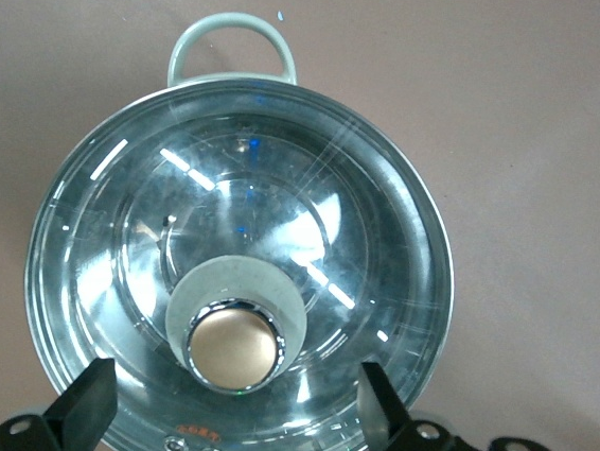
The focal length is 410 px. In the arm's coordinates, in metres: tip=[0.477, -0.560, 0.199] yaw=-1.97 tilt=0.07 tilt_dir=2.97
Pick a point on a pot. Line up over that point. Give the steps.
Pot: at (210, 287)
Spot straight below the gripper: (239, 371)
Error right in the picture ≈ -0.012 m
Error up in the picture ≈ 0.032 m
Picture right, in the arm's axes = (cos(yaw), sin(yaw)) = (cos(-1.97), sin(-1.97)) = (-0.389, -0.921)
Picture up, in the arm's axes = (-sin(yaw), cos(yaw)) = (0.921, -0.389)
Move = error right × picture right + error up × picture up = -0.012 × (-0.389, -0.921) + 0.032 × (0.921, -0.389) = (0.034, -0.001) m
Goal = tip + move = (0.477, -0.560) + (0.034, -0.001) = (0.511, -0.561) m
Distance to move = √(0.034² + (-0.001)²) = 0.034 m
Already lined up (within 0.02 m)? 0.034 ≥ 0.02, so no
